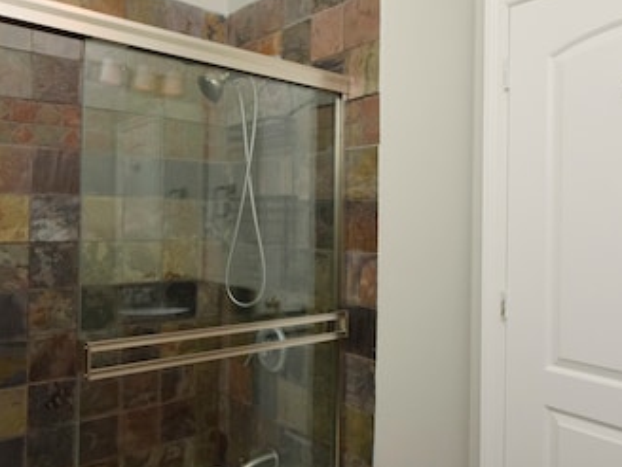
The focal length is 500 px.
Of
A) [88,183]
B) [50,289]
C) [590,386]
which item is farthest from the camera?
[50,289]

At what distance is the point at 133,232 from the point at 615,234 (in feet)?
4.17

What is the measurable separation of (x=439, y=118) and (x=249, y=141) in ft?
1.95

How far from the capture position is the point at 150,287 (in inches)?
52.1

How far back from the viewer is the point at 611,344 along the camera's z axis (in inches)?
55.2

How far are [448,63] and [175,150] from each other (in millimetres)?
896

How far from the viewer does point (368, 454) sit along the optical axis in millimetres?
1496

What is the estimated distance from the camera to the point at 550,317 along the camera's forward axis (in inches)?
59.8

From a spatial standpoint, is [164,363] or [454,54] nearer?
[164,363]

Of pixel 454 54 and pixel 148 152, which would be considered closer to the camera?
pixel 148 152

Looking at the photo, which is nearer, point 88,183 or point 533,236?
point 88,183

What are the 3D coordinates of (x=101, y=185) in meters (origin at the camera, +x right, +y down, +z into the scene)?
(-0.53, -0.12, 1.23)

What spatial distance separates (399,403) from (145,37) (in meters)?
1.22

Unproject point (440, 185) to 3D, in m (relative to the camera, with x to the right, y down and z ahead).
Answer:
(0.40, -0.15, 1.59)

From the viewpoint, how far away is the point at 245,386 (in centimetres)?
173

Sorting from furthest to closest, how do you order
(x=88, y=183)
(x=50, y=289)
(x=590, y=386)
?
(x=50, y=289) → (x=590, y=386) → (x=88, y=183)

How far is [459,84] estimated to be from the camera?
64.4 inches

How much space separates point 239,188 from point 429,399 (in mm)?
866

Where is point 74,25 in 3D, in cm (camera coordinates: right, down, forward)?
(-53, -46, 108)

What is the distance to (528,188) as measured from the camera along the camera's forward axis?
5.08 feet

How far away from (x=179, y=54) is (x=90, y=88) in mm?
238

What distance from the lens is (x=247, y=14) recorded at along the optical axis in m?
1.98

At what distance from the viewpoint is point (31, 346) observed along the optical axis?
168cm
